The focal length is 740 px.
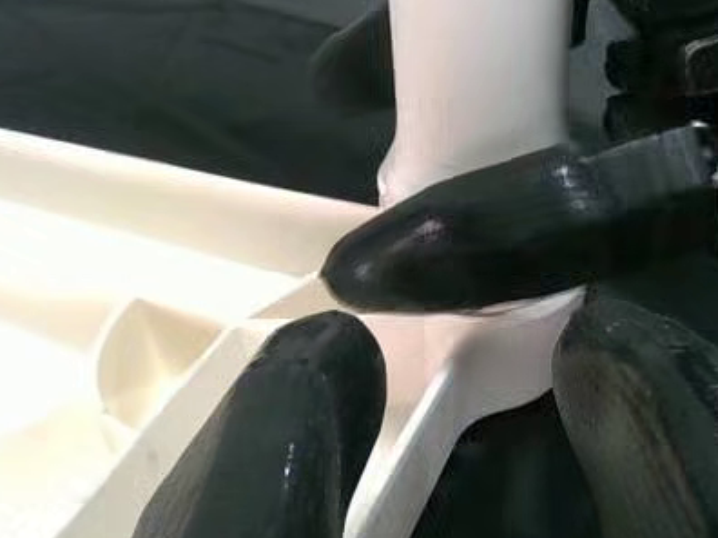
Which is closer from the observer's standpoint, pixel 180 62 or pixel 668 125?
pixel 668 125

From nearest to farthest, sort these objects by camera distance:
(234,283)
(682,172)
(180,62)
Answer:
(682,172)
(234,283)
(180,62)

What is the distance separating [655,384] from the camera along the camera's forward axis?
0.07 meters

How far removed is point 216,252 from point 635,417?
0.518 ft

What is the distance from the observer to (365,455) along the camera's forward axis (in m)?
0.09

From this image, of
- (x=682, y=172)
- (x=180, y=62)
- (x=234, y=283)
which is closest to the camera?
(x=682, y=172)

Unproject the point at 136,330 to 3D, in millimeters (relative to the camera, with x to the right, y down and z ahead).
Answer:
(-60, 17, 203)

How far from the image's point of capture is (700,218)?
4.66 inches

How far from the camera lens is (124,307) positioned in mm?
205

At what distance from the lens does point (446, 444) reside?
6.71 inches

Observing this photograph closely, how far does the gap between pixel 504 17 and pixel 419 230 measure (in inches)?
1.73

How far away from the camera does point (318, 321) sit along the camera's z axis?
10.0cm

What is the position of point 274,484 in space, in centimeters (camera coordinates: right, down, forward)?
(-0.7, 1.8, 6.3)

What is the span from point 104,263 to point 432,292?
0.415 ft

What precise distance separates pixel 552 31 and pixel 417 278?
0.182 ft

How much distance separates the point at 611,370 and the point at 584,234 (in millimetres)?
43

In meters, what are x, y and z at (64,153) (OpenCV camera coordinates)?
(-0.086, -0.034, 0.223)

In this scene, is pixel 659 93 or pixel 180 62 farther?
pixel 180 62

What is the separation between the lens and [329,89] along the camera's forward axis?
0.657 ft

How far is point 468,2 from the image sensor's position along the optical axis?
0.439 ft

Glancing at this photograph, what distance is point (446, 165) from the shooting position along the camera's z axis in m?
0.15

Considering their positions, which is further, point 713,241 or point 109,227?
point 109,227
